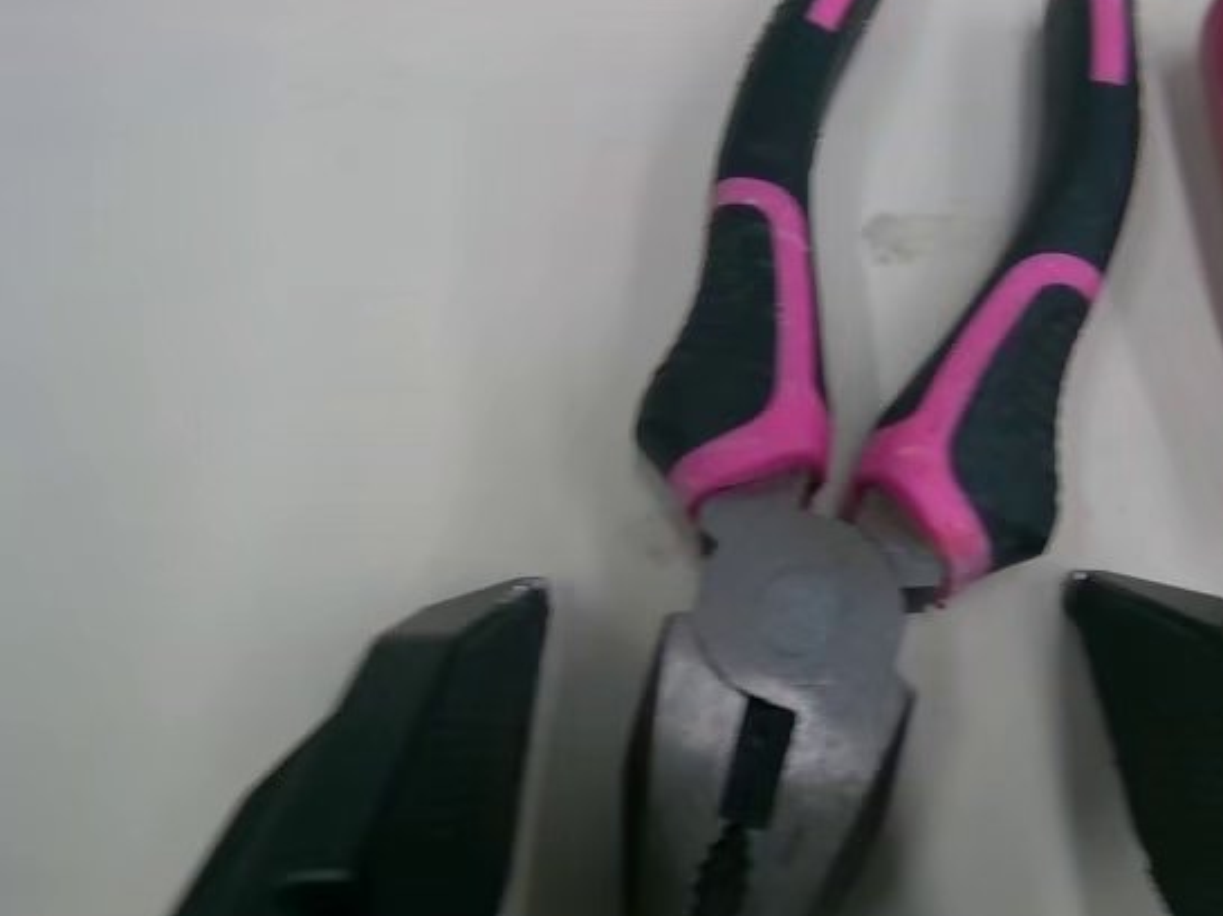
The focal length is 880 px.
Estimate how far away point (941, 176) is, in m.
0.12
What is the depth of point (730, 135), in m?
0.11
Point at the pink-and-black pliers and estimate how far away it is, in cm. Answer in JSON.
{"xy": [779, 699], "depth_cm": 7.8}
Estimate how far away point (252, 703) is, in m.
0.09
